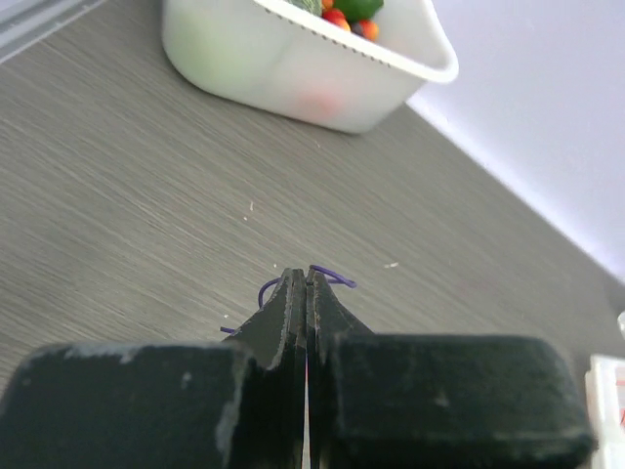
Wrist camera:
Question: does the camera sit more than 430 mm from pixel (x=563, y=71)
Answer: Yes.

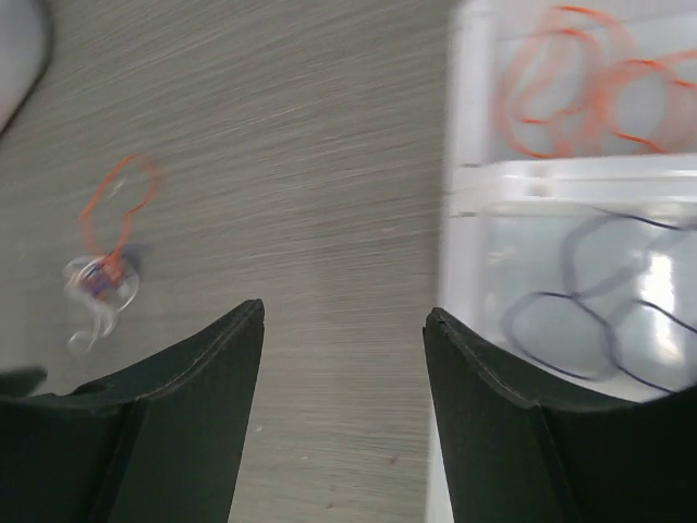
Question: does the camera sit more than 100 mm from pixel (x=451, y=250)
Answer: Yes.

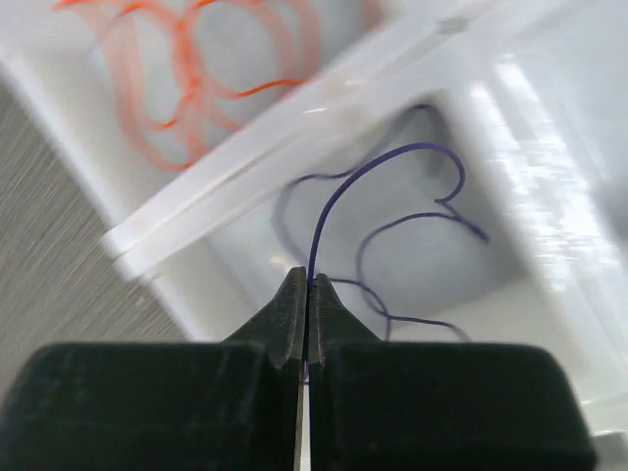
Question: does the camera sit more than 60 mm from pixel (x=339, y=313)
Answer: Yes.

